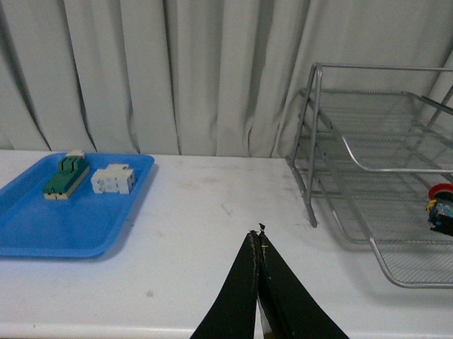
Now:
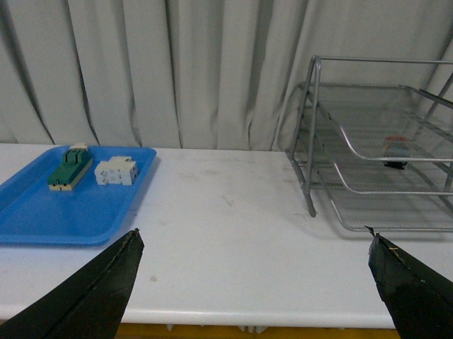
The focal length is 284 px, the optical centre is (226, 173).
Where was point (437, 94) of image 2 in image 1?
[440, 101]
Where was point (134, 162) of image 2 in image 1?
[131, 170]
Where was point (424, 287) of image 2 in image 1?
on the gripper
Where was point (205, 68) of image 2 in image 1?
[204, 75]
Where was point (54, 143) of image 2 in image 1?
[50, 149]
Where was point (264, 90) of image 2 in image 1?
[264, 97]
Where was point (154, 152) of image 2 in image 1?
[152, 159]
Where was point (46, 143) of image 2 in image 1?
[42, 150]
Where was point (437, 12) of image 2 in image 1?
[440, 19]
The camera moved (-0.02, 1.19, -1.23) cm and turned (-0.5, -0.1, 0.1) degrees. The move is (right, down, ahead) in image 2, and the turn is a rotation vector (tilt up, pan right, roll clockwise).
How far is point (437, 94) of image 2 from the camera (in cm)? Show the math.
Same point in image 1: (440, 101)
Lens distortion: small
With the camera's turn undone = (440, 101) rotated by (0.5, 0.1, -0.1) degrees = (441, 98)
Shift in x = 441 - 437 = 4 px, too small to triangulate
Depth ≈ 62.0 cm
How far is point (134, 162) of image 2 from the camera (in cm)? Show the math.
Same point in image 1: (131, 170)
Lens distortion: small
With the camera's turn undone = (131, 170) rotated by (0.5, 0.1, -0.1) degrees = (132, 168)
Shift in y = 168 - 162 = 6 px, too small to triangulate
Depth ≈ 59.2 cm
